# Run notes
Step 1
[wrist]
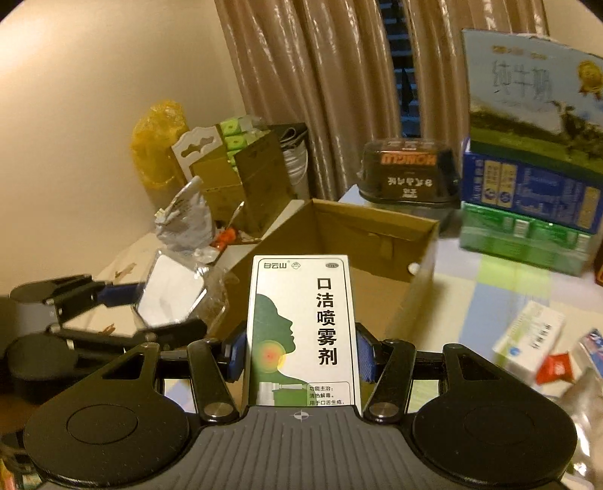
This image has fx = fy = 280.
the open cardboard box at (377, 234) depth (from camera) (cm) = 42.1
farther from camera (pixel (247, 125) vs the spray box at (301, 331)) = pixel (247, 125)
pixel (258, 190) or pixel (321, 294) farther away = pixel (258, 190)
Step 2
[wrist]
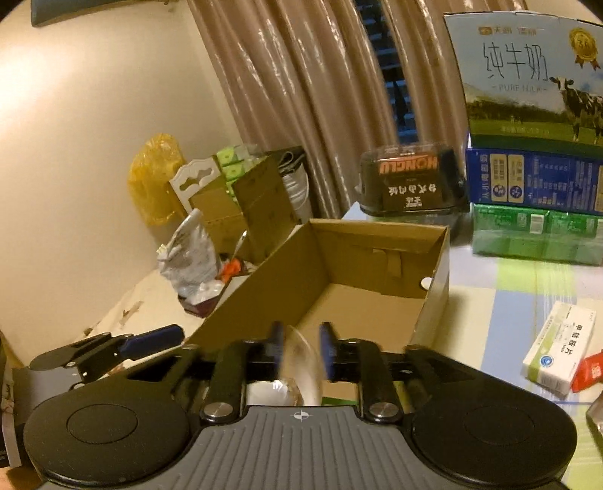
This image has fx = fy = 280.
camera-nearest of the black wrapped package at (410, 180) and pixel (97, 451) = pixel (97, 451)
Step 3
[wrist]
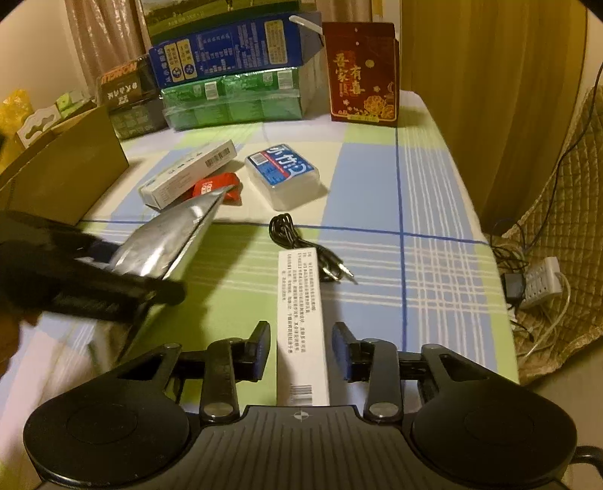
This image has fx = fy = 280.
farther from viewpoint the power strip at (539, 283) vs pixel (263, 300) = power strip at (539, 283)
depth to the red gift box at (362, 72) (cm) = 32.6
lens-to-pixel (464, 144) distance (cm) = 57.9
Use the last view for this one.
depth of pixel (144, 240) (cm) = 17.9
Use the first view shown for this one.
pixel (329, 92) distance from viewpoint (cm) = 134.8
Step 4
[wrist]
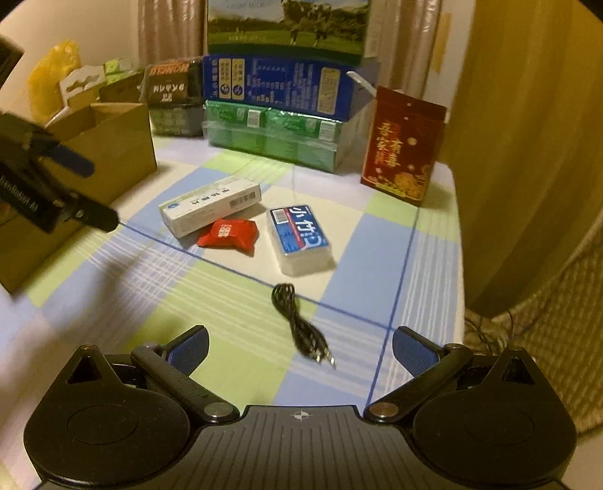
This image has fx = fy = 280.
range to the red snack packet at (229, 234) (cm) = 31.5
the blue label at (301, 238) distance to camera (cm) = 30.0
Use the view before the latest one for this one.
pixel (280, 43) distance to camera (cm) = 33.0
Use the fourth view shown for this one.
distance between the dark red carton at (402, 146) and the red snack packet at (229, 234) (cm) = 26.4
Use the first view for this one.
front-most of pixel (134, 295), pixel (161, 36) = pixel (134, 295)
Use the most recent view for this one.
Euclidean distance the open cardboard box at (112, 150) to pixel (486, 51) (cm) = 69.8
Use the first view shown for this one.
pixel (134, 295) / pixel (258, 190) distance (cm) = 108.0
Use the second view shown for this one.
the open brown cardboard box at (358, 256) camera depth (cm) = 41.4
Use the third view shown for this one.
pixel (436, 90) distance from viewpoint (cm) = 49.8
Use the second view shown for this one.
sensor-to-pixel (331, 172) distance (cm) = 160.2
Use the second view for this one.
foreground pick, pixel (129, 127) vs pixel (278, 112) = pixel (129, 127)
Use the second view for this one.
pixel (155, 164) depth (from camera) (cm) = 124.9
